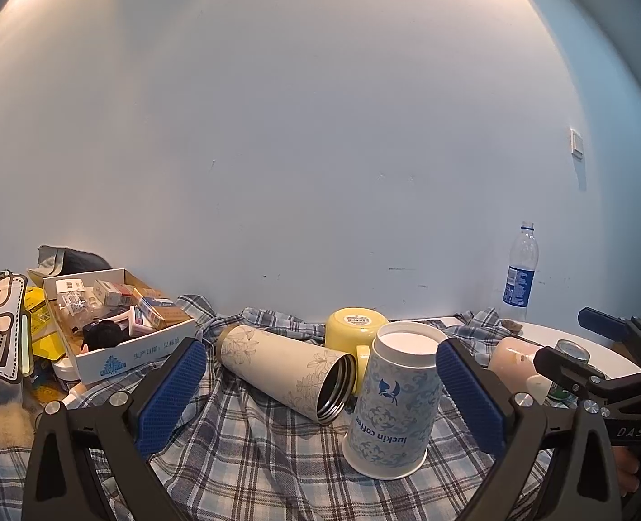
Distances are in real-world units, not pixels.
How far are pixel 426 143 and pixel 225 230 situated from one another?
42.5 centimetres

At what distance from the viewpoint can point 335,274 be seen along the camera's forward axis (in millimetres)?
520

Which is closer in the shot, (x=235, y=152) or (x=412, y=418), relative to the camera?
(x=412, y=418)

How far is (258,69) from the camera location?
416mm

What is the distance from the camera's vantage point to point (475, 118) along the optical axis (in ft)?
1.655

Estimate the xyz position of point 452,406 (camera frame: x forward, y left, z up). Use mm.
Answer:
(284, -164, -182)

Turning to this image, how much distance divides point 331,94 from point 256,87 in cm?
13.9

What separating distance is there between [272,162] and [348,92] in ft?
0.652

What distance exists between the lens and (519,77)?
0.504 meters

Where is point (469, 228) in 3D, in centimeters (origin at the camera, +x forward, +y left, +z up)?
(55.4, -33.3, 7.1)

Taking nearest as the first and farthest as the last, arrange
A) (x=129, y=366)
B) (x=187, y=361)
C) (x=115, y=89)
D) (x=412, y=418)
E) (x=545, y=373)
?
(x=187, y=361)
(x=545, y=373)
(x=412, y=418)
(x=129, y=366)
(x=115, y=89)

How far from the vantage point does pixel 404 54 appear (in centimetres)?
45.1

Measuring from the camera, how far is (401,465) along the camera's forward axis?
0.613 ft

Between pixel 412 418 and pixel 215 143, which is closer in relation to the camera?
pixel 412 418

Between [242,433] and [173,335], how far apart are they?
0.502 feet

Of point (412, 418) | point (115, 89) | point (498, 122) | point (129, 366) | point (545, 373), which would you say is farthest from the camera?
point (498, 122)

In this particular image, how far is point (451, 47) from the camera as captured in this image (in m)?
0.461

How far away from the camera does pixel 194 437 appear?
20.4cm

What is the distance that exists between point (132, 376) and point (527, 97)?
1.025 m

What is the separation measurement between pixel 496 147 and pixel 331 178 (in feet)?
1.386

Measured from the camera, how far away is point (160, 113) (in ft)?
1.314

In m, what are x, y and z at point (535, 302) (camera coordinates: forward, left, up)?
(0.649, -0.649, -0.128)
